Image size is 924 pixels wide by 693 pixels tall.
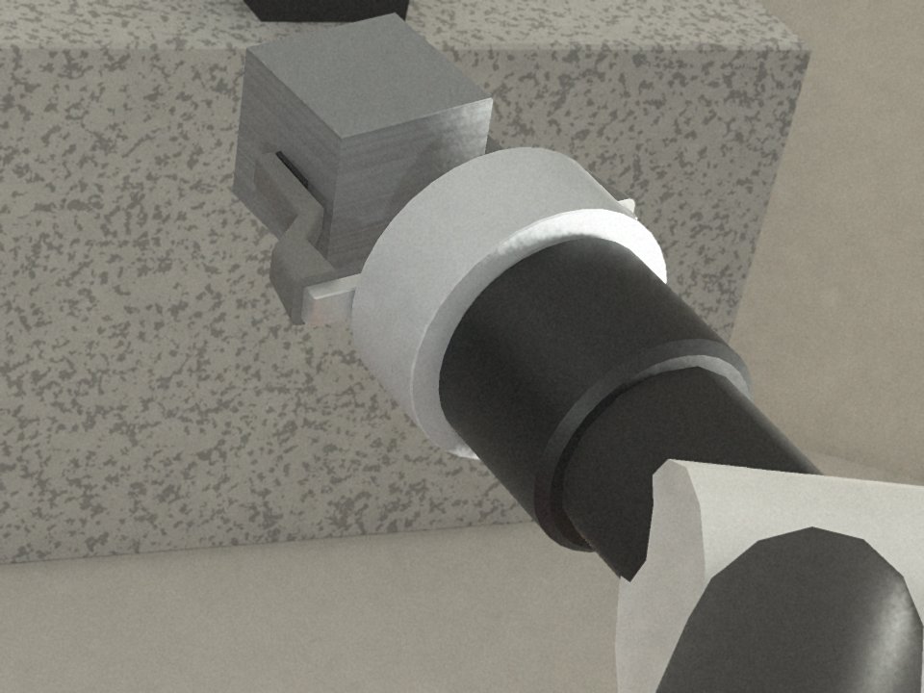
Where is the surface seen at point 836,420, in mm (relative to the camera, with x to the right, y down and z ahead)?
(425, 83, 3394)

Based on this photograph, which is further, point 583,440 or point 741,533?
point 583,440

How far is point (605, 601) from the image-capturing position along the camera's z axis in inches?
120.22

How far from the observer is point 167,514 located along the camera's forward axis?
2940 millimetres

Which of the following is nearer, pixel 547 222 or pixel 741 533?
pixel 741 533

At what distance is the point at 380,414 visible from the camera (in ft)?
9.803

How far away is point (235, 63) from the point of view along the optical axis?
2700mm

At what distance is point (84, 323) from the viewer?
109.41 inches

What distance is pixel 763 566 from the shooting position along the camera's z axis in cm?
66.0

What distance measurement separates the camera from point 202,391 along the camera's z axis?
9.443 feet

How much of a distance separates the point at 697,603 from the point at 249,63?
0.251 meters

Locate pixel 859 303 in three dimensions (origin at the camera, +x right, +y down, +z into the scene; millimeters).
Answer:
(442, -48, 3325)

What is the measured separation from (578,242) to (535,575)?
2294 millimetres

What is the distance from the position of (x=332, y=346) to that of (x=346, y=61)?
2.057m

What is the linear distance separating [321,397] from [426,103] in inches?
82.71

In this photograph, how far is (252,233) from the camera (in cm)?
280.6
